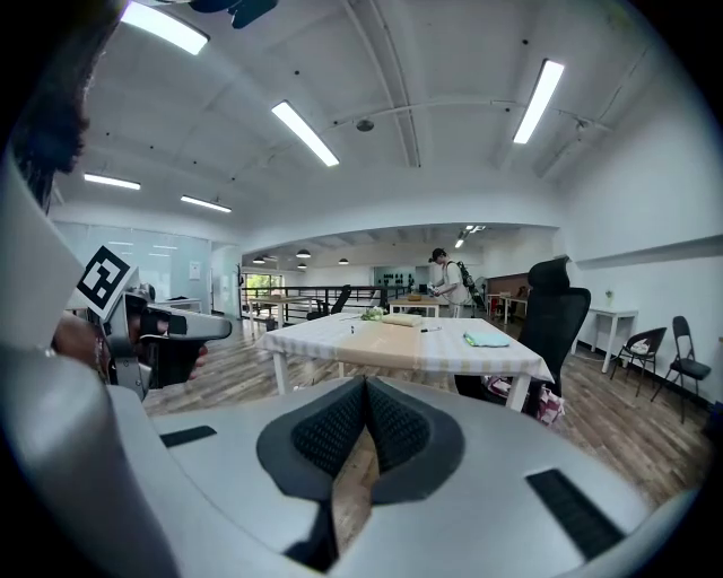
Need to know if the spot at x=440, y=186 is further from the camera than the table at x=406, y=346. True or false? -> true
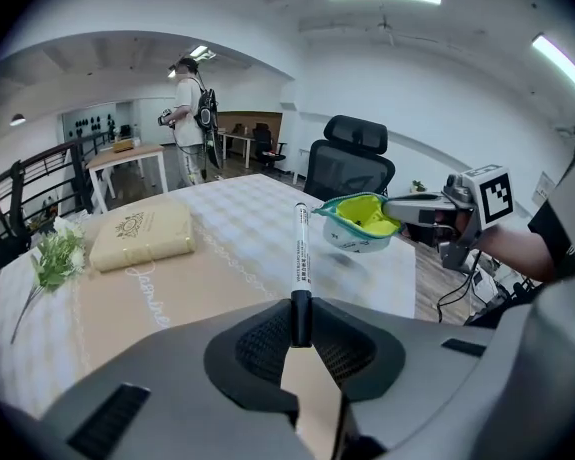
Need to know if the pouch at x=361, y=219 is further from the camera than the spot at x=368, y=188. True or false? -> false
